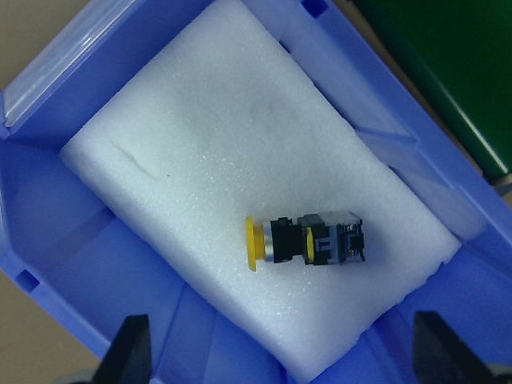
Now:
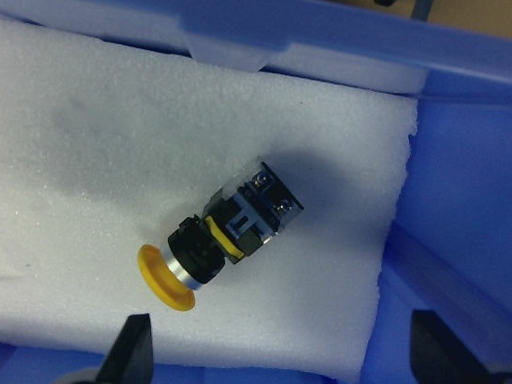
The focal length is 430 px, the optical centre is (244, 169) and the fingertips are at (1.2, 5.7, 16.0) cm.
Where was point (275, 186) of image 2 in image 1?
[357, 237]
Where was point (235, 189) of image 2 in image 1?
[335, 223]
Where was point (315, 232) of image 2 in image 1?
[348, 279]
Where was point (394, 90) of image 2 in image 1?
[453, 229]
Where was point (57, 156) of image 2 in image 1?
[236, 127]
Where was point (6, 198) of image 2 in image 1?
[188, 130]
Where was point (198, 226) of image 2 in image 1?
[299, 228]
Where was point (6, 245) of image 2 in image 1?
[164, 155]
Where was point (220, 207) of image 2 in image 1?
[320, 227]
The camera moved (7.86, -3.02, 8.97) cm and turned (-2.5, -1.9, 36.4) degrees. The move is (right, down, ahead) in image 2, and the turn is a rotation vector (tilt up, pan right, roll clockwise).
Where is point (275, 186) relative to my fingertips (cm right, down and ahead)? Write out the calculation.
Same point in image 1: (357, 237)
Lens distortion: small
Corrected for the turn = (357, 237) rotated by (2.5, 1.9, -36.4) degrees = (384, 135)
Disparity in x = 384 - 275 = 109 px
Pixels from centre = 384 - 244 = 140 px
Depth = (focal length * move right - pixels from centre * move ahead) / disparity = (430 * 7.86 - 140 * 8.97) / 109 = (3379.8 - 1255.8) / 109 = 2124 / 109 = 19.5 cm
Right of the camera = (x - centre x) * depth / focal length = (275 - 244) * 19.5 / 430 = 1.4 cm
Down from the camera = (y - centre y) * depth / focal length = (186 - 169) * 19.5 / 430 = 0.8 cm
Offset = (right, down, depth) - fingertips = (1.4, 0.8, 19.5) - (1.2, 5.7, 16.0) = (0.2, -4.9, 3.5) cm
Would closing now pinch that exact spot? no
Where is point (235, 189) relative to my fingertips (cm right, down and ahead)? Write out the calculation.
Same point in image 1: (335, 223)
Lens distortion: small
Corrected for the turn = (335, 223) rotated by (2.5, 1.9, -36.4) degrees = (358, 136)
Disparity in x = 358 - 235 = 123 px
Pixels from centre = 358 - 244 = 114 px
Depth = (focal length * move right - pixels from centre * move ahead) / disparity = (430 * 7.86 - 114 * 8.97) / 123 = (3379.8 - 1022.58) / 123 = 2357.22 / 123 = 19.2 cm
Right of the camera = (x - centre x) * depth / focal length = (235 - 244) * 19.2 / 430 = -0.4 cm
Down from the camera = (y - centre y) * depth / focal length = (189 - 169) * 19.2 / 430 = 0.9 cm
Offset = (right, down, depth) - fingertips = (-0.4, 0.9, 19.2) - (1.2, 5.7, 16.0) = (-1.6, -4.8, 3.2) cm
Would closing now pinch that exact spot? no
